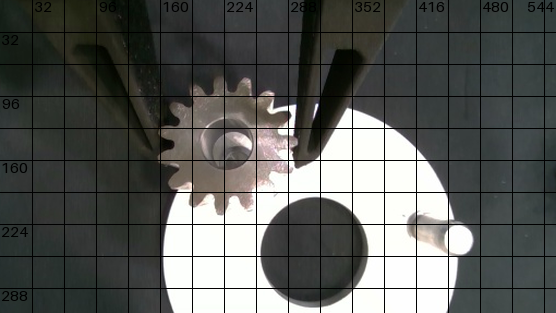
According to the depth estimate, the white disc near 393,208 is 16.7 cm from the camera.
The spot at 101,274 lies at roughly 16.1 cm from the camera.
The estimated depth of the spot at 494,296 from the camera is 18.1 cm.
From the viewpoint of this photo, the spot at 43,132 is 16.0 cm away.
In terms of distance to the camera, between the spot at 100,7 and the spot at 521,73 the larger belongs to the spot at 521,73.
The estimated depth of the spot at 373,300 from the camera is 16.6 cm.
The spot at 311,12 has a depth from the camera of 7.6 cm.
